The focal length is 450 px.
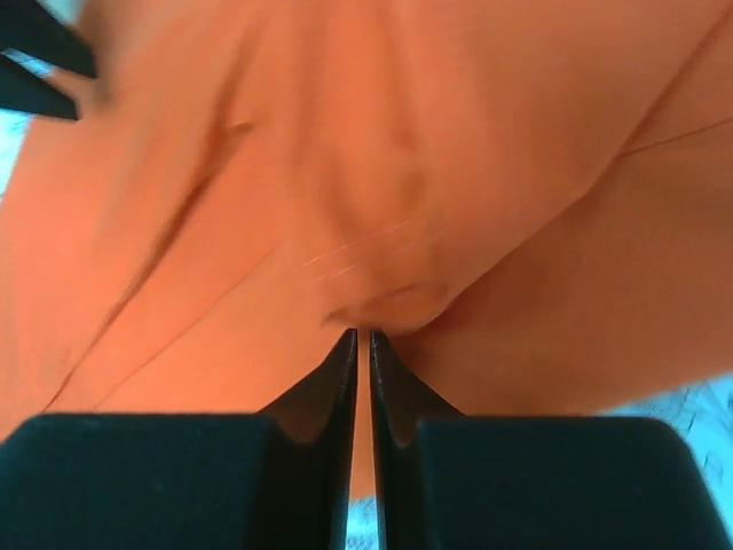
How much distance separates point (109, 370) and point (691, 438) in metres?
0.261

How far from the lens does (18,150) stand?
0.240 m

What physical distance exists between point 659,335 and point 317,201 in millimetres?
101

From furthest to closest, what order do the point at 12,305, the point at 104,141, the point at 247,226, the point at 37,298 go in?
the point at 12,305, the point at 37,298, the point at 104,141, the point at 247,226

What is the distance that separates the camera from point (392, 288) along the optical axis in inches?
5.35

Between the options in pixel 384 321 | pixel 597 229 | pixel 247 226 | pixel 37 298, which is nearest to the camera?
pixel 597 229

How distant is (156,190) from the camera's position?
18.6cm

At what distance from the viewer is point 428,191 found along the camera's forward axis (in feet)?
0.406

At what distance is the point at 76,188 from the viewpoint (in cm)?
21.7

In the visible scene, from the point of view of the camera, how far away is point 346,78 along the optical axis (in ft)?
0.436

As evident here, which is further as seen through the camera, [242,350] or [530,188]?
[242,350]

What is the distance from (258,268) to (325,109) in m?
0.064

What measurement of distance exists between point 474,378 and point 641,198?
0.068 m

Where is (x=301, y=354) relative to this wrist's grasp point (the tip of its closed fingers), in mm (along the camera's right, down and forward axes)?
(-23, 8, 18)

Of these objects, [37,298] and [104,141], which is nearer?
[104,141]

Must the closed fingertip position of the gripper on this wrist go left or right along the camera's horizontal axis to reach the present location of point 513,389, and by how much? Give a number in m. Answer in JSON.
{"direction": "right", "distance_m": 0.045}

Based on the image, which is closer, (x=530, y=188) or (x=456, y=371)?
(x=530, y=188)

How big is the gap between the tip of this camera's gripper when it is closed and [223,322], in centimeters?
6.9

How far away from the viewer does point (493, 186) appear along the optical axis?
115 millimetres

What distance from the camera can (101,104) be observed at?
0.624 ft

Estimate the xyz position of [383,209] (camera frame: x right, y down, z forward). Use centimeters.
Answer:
(0.5, -2.1, 13.2)

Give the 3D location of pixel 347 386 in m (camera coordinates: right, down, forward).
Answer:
(-0.004, 0.023, 0.097)

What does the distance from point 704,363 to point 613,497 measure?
0.102 metres

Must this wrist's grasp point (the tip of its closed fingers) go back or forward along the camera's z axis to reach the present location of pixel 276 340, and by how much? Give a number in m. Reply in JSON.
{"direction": "forward", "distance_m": 0.023}

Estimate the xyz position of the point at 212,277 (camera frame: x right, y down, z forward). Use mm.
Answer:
(-64, -1, 186)

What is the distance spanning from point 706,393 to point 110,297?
0.242 meters

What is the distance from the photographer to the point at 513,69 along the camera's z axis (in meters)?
0.109
